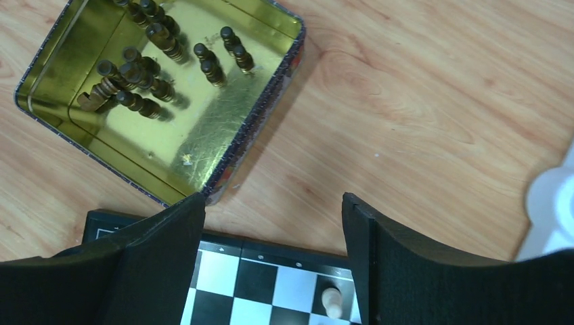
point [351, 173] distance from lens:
25.2cm
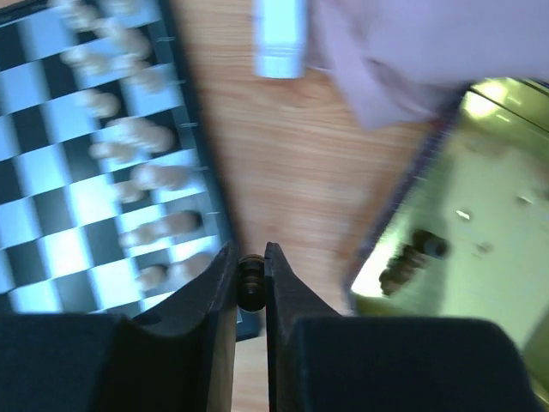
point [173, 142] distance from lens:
25.9cm
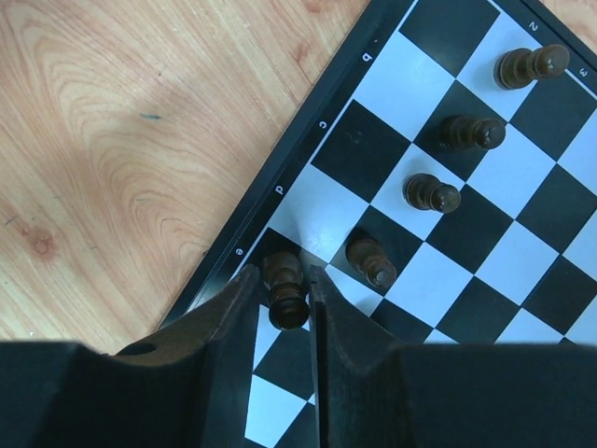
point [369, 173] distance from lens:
17.0cm
